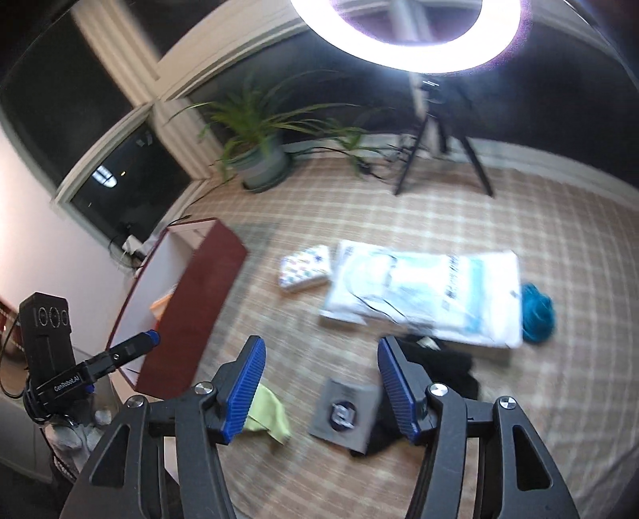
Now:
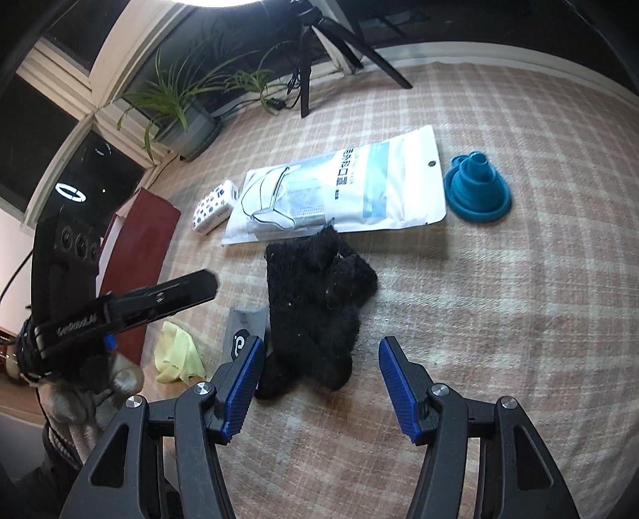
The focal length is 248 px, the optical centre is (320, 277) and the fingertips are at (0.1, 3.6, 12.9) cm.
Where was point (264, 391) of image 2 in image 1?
[364, 452]
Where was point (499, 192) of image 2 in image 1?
[550, 323]
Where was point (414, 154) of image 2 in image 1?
[501, 280]
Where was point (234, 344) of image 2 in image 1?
[331, 410]
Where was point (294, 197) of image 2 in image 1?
[405, 294]
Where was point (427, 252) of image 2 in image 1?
[496, 361]
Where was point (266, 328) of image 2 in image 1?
[375, 405]
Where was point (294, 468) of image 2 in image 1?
[374, 508]
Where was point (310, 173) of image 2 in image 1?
[420, 274]
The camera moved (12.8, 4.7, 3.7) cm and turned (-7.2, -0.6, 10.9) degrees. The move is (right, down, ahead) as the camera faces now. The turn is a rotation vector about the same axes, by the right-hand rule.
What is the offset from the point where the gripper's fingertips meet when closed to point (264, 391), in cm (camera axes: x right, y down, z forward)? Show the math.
Match in image 1: (364, 452)
Lens distortion: too large to triangulate
Depth by eye: about 19.1 cm
Right of the camera: about -4.8 cm
Down from the camera: about 9.7 cm
Offset = (right, down, depth) - fingertips = (-4.8, 9.7, 19.1) - (0.1, 3.6, 12.9) = (-4.9, 6.1, 6.2) cm
Would the fingertips close on that exact spot? no
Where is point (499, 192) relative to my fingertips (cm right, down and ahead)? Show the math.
Match in image 1: (550, 323)
Lens distortion: too large to triangulate
Depth by eye: about 15.1 cm
Right of the camera: about 14.3 cm
Down from the camera: about -6.8 cm
Offset = (right, down, depth) - fingertips = (14.3, -6.8, 15.1) - (0.1, 3.6, 12.9) = (14.2, -10.4, 2.2) cm
Would the fingertips close on that exact spot? no
